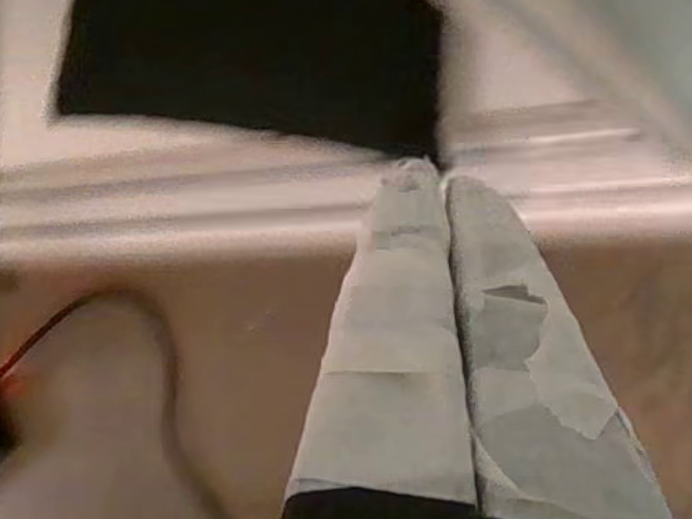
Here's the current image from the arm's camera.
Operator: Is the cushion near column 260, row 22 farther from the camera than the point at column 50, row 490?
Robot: no
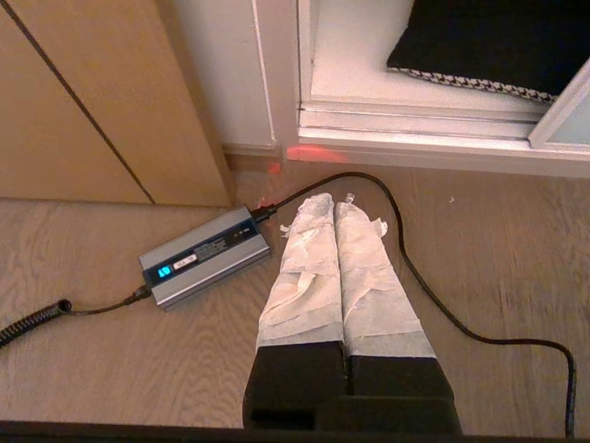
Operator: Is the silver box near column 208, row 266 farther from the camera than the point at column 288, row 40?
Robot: yes
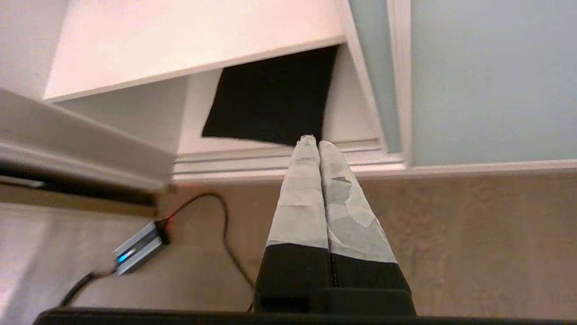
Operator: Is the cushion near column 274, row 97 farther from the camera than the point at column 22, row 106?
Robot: yes
